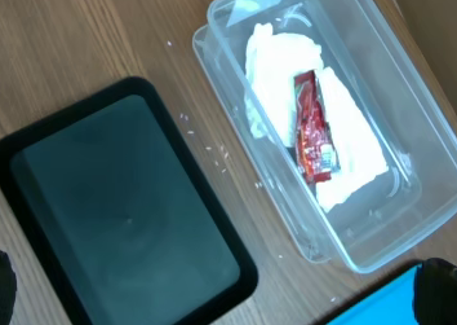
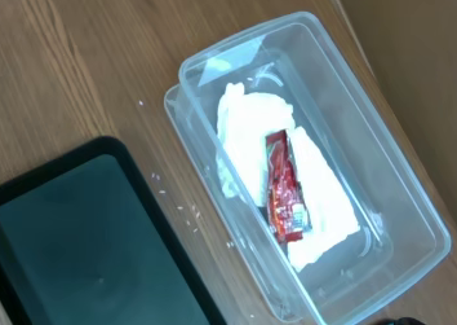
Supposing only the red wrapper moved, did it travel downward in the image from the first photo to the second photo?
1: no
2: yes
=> 2: yes
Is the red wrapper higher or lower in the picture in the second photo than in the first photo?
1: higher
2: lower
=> 2: lower
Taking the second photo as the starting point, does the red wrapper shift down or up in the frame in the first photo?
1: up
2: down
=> 1: up
